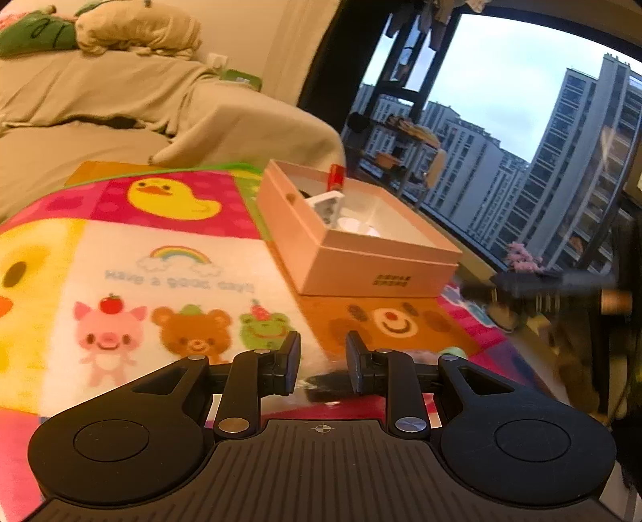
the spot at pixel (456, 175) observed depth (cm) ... 236.3
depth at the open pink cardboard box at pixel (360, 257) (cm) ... 26.3
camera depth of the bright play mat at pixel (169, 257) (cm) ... 23.8
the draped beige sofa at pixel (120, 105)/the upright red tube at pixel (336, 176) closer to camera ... upright red tube
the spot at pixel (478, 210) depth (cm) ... 223.6
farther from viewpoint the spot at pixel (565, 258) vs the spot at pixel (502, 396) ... spot at pixel (565, 258)
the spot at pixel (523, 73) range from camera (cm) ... 168.1
